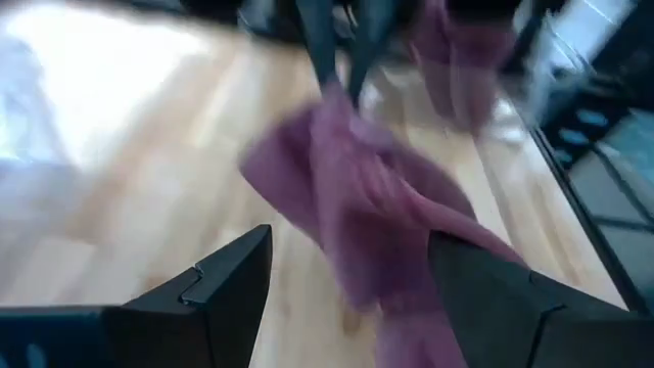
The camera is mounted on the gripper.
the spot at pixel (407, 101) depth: 17.7 inches
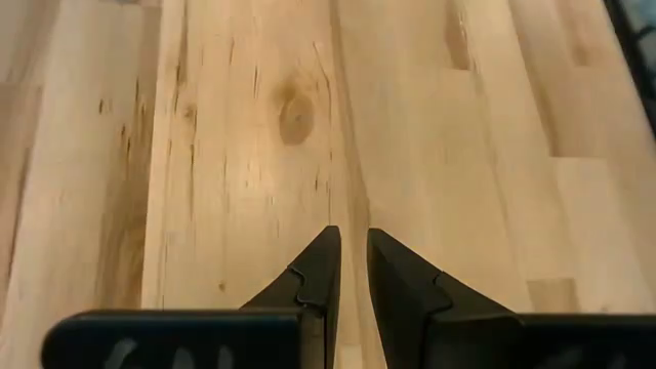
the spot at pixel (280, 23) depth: 7.2 inches
